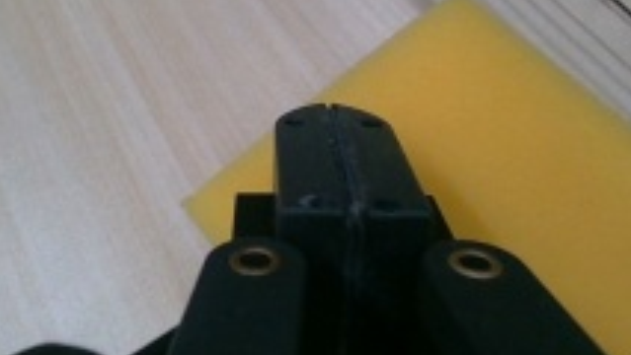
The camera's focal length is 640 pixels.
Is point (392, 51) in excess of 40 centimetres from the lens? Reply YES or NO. NO.
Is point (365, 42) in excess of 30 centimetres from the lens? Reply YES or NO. NO.
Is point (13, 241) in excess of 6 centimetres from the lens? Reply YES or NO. YES.
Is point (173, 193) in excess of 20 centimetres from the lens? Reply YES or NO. NO.
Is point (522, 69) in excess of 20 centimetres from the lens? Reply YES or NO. NO.
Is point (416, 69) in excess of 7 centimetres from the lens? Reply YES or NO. YES.
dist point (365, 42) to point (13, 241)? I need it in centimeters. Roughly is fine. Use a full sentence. The distance of point (365, 42) from point (13, 241) is about 10 centimetres.
